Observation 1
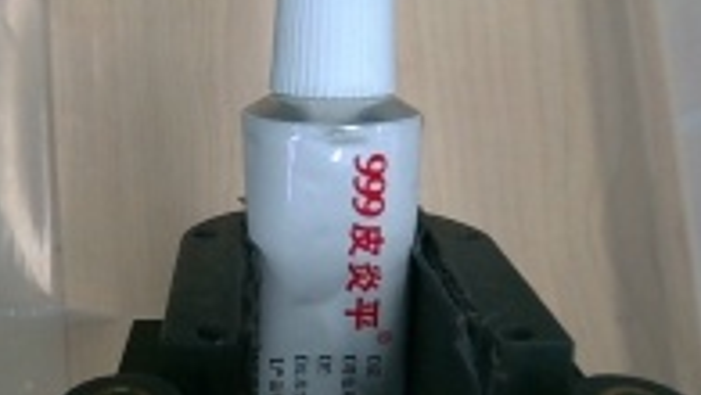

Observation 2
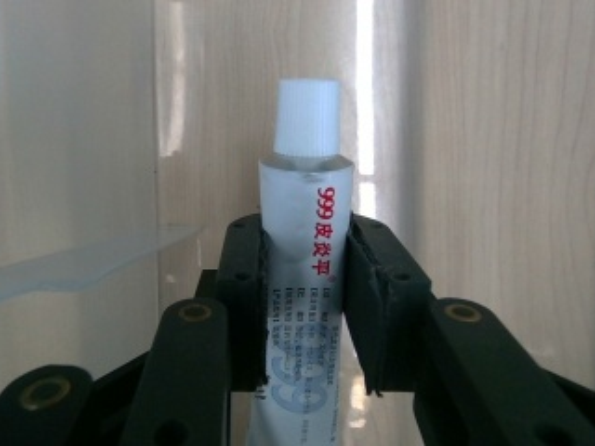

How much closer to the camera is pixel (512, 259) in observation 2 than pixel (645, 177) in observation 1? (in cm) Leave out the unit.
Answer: 9.5
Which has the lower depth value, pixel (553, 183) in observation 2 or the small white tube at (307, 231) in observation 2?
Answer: small white tube at (307, 231) in observation 2
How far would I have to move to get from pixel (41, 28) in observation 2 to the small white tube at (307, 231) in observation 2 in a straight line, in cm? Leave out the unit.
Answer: 12.4
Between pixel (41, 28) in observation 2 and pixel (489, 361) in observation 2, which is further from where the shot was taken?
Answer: pixel (41, 28) in observation 2
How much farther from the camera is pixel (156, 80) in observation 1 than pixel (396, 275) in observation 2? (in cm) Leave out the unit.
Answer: 14.9
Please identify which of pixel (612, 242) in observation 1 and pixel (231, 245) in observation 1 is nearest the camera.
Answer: pixel (231, 245) in observation 1
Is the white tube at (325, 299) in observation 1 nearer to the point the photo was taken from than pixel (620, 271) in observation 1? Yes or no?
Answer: yes
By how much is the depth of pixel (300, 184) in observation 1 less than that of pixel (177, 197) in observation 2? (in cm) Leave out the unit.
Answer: 5.2
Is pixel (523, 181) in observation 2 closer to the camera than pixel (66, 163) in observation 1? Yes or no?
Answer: yes
